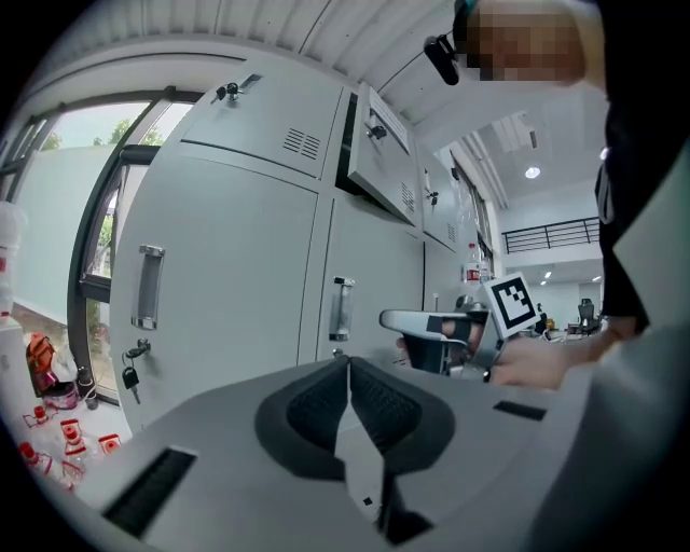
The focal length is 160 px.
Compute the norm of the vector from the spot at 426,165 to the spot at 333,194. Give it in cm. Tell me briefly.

The Euclidean distance from the spot at 426,165 to the spot at 333,194 measures 48.5 cm.

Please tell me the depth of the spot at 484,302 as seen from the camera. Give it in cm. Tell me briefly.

Relative to the camera, the spot at 484,302 sits at a depth of 15.4 cm.

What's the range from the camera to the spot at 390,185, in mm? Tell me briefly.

The spot at 390,185 appears at a camera distance of 337 mm.

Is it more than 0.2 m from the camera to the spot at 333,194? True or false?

true

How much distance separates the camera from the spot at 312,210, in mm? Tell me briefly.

The range from the camera to the spot at 312,210 is 265 mm.

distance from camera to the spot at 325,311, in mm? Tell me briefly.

Along the camera's viewing axis, the spot at 325,311 is 263 mm out.

